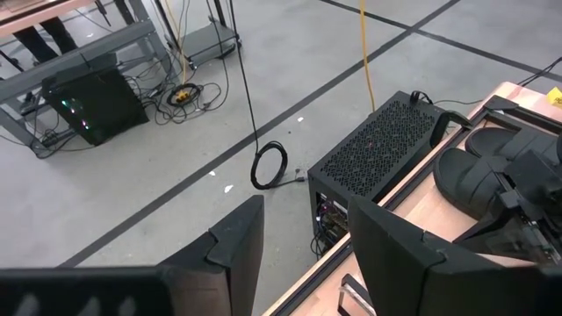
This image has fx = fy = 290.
Relative to the end effector, the black slide seen at (467, 183) falls on the right.
The fingertips would draw level with the black slide seen at (467, 183) after a forward move of 0.282 meters.
